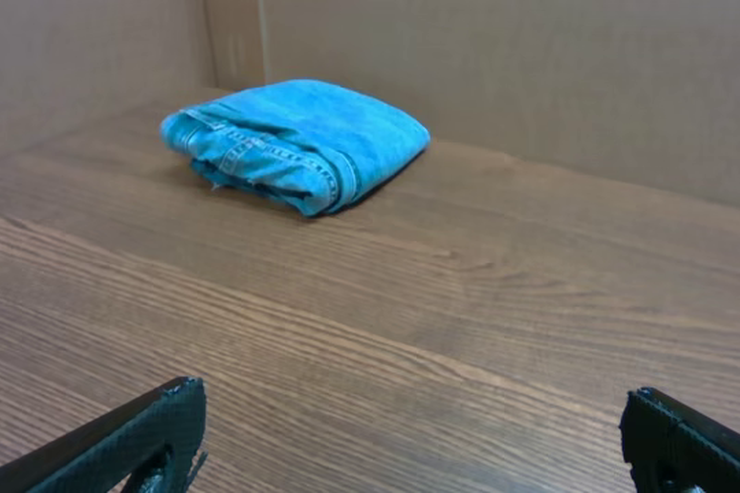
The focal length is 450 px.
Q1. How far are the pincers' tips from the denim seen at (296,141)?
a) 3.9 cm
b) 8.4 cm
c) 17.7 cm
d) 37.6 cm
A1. d

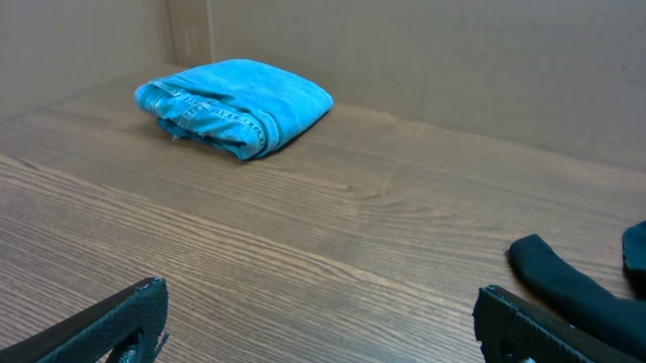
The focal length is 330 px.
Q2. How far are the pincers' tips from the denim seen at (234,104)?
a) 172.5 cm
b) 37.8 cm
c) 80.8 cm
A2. b

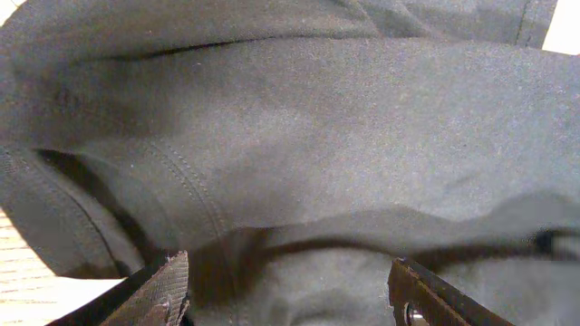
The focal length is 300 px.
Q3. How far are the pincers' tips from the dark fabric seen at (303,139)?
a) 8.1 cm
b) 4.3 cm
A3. a

